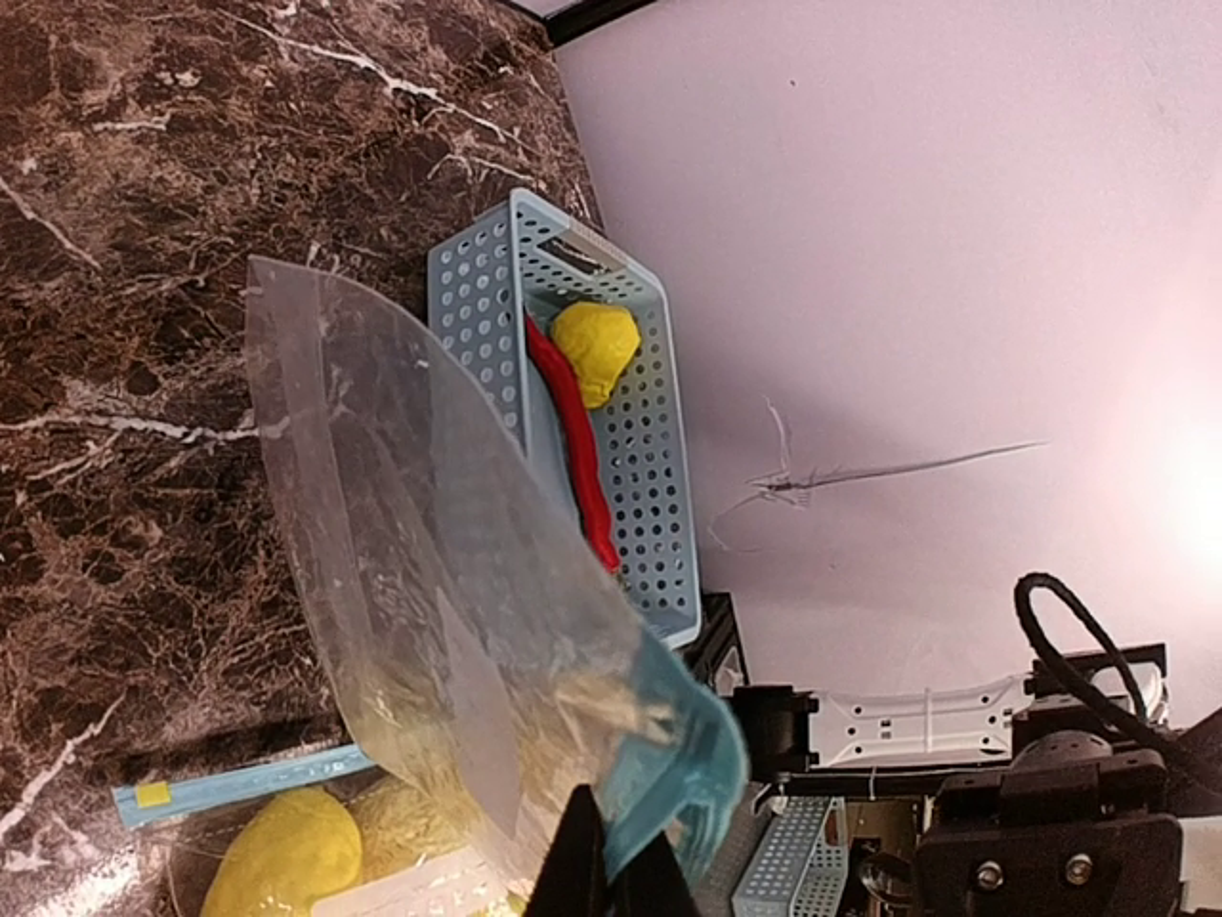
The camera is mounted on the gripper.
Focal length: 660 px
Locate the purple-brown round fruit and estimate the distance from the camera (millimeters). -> I don't see a purple-brown round fruit.
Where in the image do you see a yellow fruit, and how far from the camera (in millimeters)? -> 596,344, 498 mm
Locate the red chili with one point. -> 573,459
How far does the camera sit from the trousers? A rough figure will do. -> No trousers in view, so I can't say.
